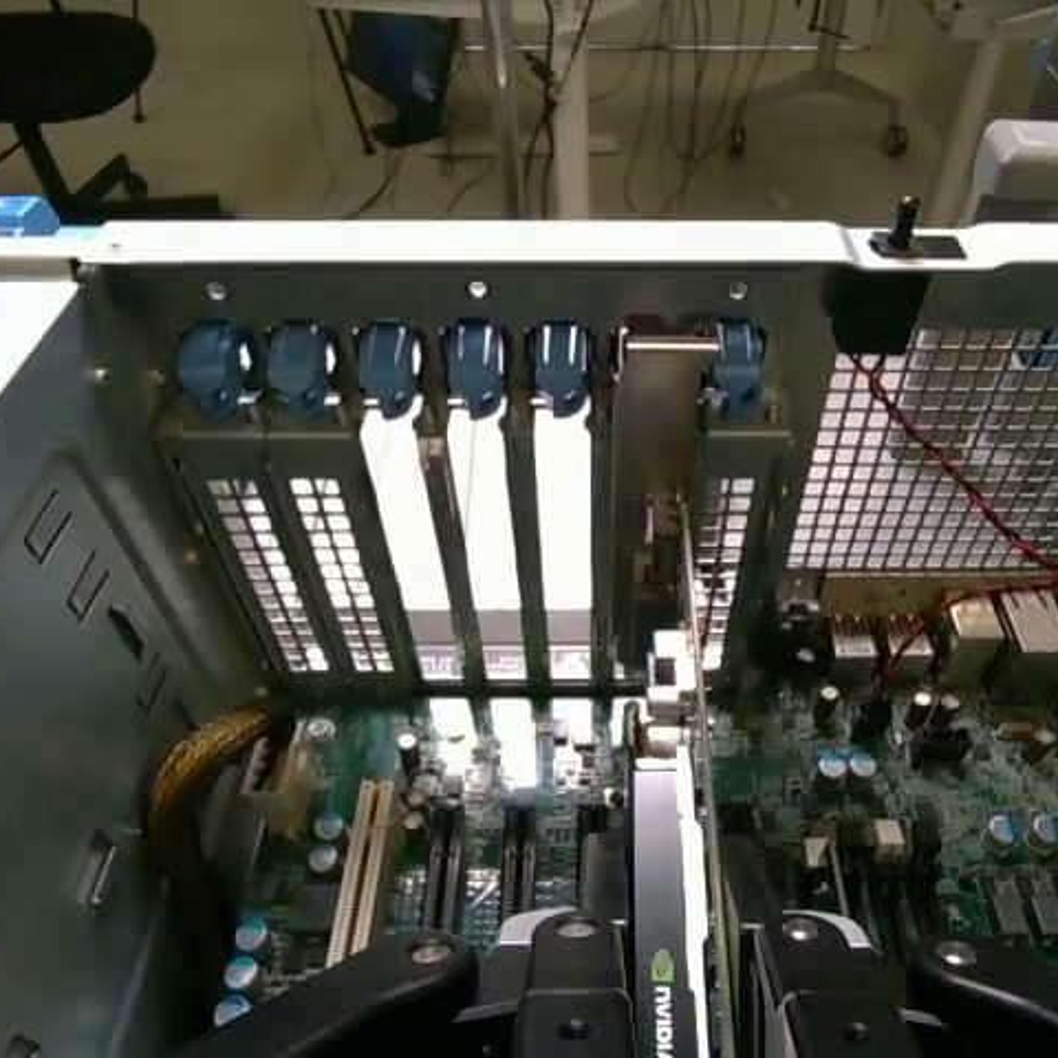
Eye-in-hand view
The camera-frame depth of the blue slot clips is 8 in.
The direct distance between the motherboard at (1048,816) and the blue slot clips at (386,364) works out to 9 in.
